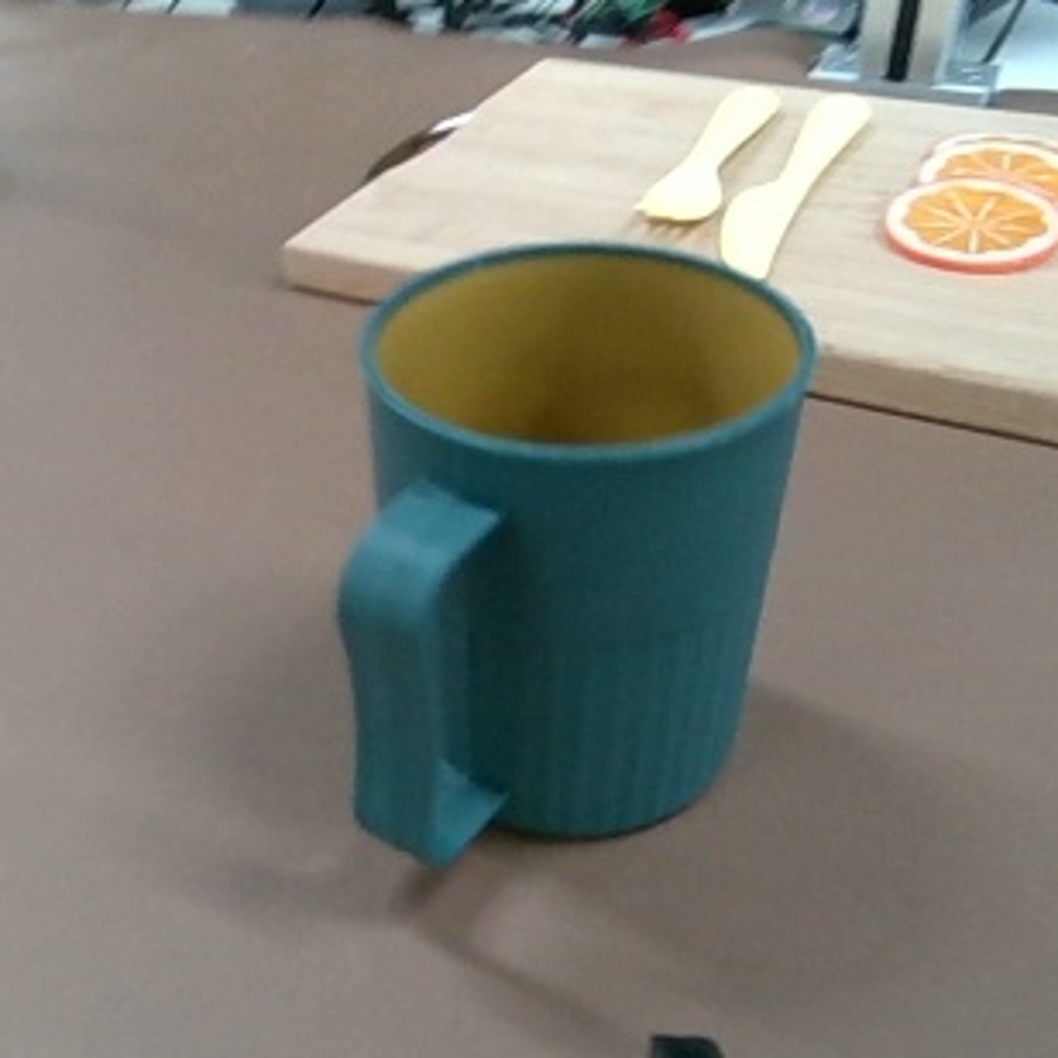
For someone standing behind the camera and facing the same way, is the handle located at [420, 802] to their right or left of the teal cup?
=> Left
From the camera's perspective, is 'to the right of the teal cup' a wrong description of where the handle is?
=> Yes
